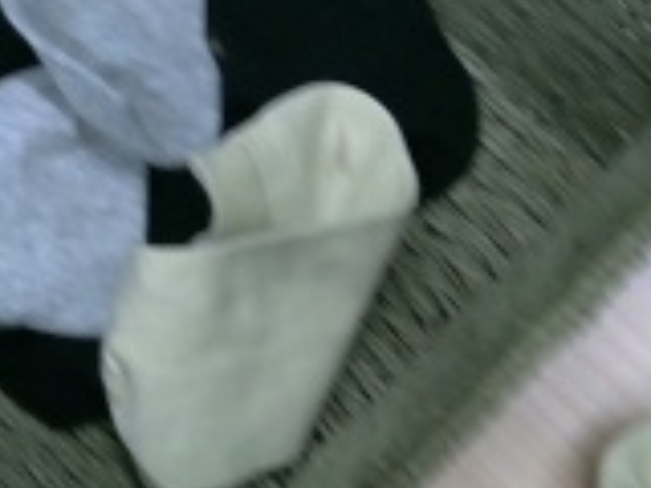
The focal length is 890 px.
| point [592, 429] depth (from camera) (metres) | 0.300 |
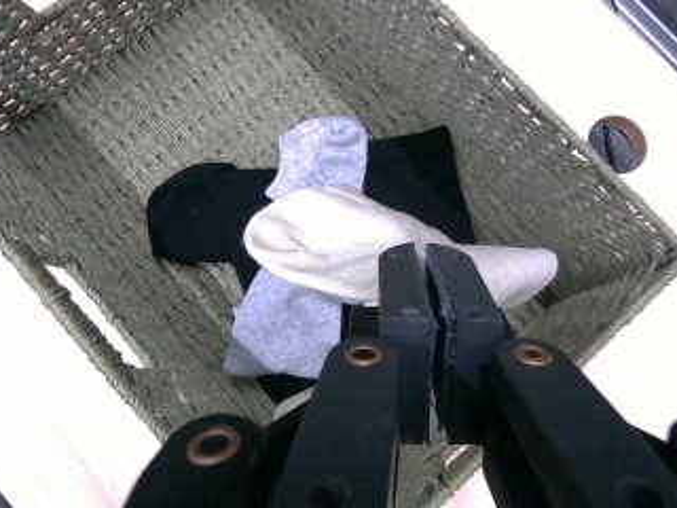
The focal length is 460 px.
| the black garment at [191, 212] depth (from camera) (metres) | 0.346 |
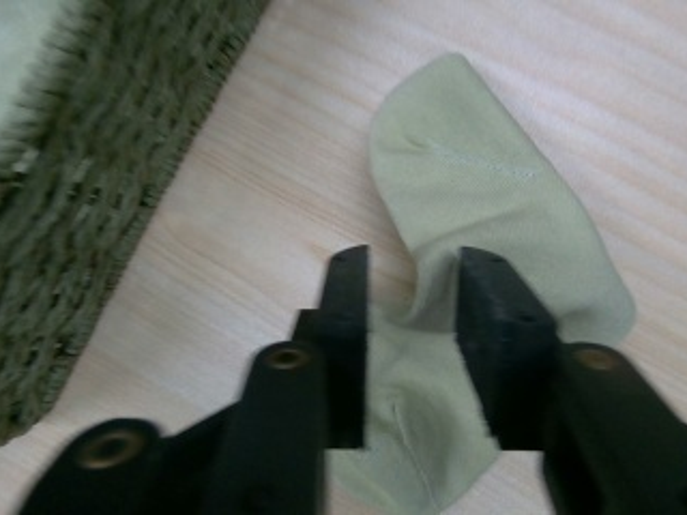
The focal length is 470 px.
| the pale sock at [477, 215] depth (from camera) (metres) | 0.129 |
